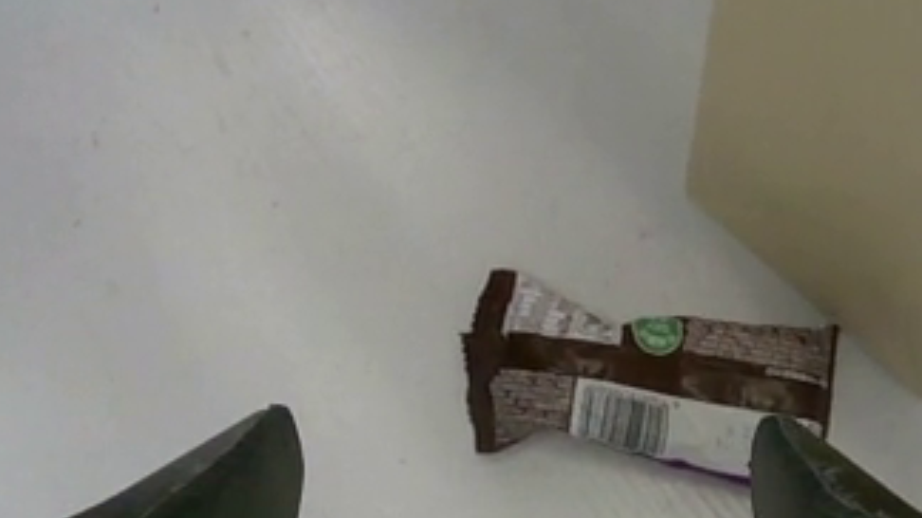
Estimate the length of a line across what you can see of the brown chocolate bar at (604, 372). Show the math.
True span ≈ 11.8 cm
Edges: (465, 358), (828, 395)
Span in the image = √((828 - 465)² + (395 - 358)²) = 365 px
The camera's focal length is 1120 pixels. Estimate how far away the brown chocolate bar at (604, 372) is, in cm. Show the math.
Distance = focal length · true span / span in the image = 1120 · 11.8 / 365 = 36.2 cm
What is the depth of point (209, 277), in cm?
39.4
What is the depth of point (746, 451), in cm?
35.2
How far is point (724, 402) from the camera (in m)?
0.354
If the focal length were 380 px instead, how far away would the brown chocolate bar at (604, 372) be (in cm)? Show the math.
Distance = focal length · true span / span in the image = 380 · 11.8 / 365 = 12.3 cm
